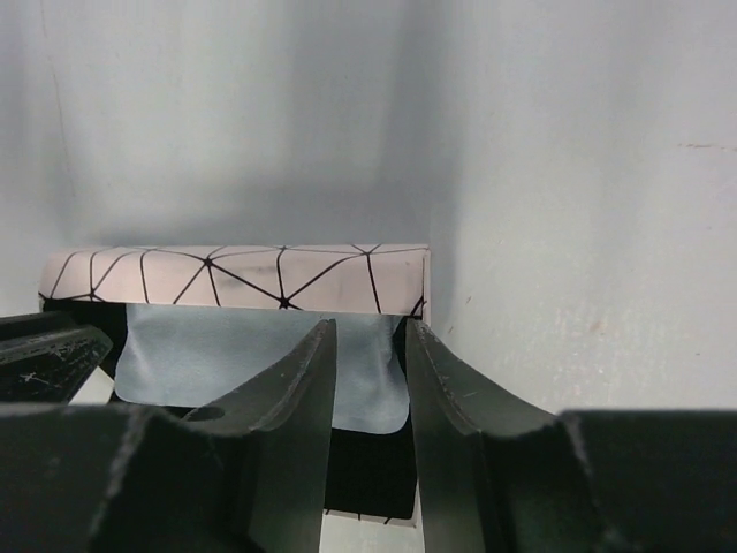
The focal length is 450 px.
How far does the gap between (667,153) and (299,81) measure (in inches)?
5.48

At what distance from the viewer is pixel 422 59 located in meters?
0.169

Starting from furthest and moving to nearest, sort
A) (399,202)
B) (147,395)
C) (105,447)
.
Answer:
(147,395), (399,202), (105,447)

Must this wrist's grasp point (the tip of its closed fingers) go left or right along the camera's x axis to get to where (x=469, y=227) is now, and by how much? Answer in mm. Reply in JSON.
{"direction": "right", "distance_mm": 38}

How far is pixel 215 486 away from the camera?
0.149 feet

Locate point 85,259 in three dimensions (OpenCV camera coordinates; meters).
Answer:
(-0.120, -0.008, 0.186)

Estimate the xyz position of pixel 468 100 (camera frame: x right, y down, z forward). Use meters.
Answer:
(0.035, -0.067, 0.167)

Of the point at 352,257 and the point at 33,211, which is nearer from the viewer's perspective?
the point at 352,257

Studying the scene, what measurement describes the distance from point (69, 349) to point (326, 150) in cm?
12.4

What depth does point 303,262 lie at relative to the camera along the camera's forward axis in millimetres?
165

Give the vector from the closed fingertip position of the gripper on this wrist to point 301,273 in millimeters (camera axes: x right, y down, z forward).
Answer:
(-25, -19, 15)

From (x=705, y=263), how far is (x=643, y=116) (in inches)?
2.21

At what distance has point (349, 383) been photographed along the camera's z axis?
181 mm

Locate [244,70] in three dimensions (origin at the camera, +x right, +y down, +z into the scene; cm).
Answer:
(-5.3, -8.6, 18.5)

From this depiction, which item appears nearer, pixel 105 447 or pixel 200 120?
pixel 105 447

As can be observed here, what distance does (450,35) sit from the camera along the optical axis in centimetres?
16.5

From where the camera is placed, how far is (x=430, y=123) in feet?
0.564

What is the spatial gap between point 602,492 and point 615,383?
16.2 cm

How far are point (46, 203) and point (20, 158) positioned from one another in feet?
0.083

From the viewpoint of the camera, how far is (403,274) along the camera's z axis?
0.515 feet

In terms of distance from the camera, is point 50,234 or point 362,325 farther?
point 50,234

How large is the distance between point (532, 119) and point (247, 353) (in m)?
0.147

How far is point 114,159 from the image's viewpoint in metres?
0.206

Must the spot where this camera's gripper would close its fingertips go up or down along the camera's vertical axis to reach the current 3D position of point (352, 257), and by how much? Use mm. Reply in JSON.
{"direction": "up", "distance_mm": 25}

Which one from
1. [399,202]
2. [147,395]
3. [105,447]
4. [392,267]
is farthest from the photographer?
[147,395]

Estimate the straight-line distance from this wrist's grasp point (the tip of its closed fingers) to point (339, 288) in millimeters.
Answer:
21

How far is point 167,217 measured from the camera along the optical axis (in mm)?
204
